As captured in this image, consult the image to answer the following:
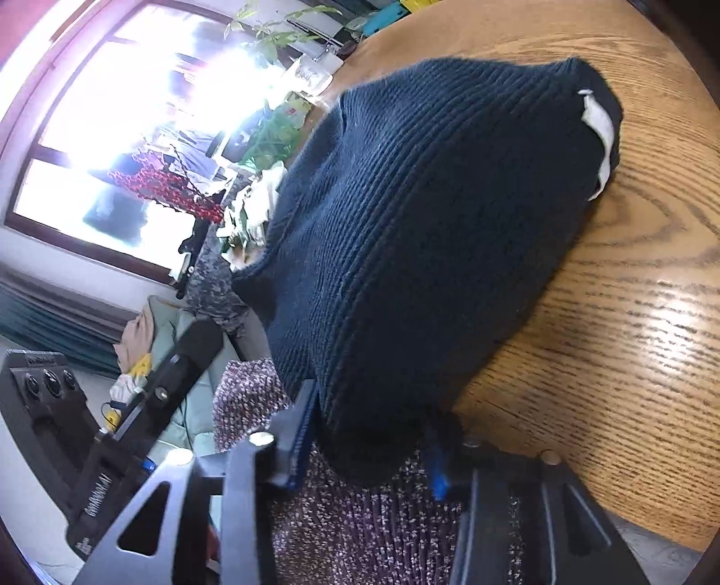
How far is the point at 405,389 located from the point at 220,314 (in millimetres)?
1461

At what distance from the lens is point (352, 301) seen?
0.255ft

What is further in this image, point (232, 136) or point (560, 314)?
point (232, 136)

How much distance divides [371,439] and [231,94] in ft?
8.926

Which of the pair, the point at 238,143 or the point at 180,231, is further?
the point at 180,231

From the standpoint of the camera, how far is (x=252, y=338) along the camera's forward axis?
1.295m

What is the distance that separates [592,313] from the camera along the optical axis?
67 millimetres

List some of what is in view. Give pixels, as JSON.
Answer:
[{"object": "white label", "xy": [601, 135]}]

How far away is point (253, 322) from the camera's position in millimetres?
1331

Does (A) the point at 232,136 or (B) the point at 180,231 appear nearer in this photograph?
(A) the point at 232,136

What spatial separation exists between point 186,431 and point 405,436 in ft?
3.648

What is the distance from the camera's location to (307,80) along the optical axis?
0.442 m

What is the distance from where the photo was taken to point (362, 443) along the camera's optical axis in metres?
0.094

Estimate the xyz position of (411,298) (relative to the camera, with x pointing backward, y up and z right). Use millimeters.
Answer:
(-74, 4, 14)

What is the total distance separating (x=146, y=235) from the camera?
1.518 metres

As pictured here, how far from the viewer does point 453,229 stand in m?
0.069

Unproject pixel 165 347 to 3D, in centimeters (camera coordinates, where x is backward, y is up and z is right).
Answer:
(-115.0, -17.2, -100.1)

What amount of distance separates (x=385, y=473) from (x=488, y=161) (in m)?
0.115
